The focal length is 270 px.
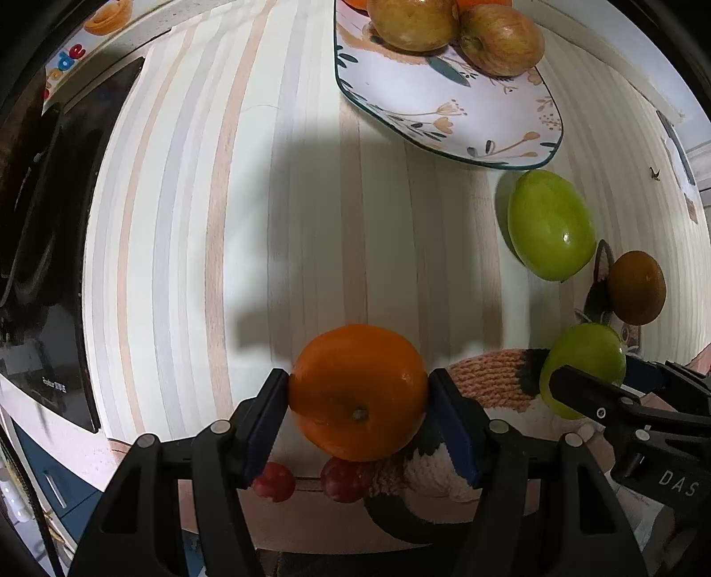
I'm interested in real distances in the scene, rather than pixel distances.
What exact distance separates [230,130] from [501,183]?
0.181 m

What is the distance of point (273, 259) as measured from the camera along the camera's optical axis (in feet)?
0.468

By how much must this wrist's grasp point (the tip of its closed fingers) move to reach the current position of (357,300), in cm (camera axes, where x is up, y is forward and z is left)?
(3.6, 1.3, 0.0)

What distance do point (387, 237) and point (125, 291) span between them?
7.13 inches

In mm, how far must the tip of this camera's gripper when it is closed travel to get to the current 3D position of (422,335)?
41

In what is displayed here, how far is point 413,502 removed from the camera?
0.144 meters

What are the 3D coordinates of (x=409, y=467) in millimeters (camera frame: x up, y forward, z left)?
(-102, 144, -32)

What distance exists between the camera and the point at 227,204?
0.142 m

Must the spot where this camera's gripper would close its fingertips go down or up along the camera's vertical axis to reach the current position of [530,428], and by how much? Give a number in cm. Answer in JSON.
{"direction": "down", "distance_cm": 5.3}

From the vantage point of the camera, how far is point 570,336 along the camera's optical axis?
0.359 ft

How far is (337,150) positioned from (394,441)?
5.97 inches

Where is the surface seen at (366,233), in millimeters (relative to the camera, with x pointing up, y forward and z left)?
(37, 144, -5)

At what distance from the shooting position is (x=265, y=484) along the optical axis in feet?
0.405

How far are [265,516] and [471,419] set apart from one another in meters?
0.173

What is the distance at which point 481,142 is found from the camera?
134mm

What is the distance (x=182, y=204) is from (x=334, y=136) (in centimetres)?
10.6

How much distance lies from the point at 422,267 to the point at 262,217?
0.094m

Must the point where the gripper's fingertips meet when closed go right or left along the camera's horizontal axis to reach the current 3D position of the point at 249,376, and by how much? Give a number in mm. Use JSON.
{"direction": "left", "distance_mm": 61}

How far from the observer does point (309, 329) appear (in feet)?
0.469

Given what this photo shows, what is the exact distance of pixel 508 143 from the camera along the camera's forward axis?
0.434 feet

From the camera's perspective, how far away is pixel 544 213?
104mm

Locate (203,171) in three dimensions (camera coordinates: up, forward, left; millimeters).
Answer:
(84, 141, 100)
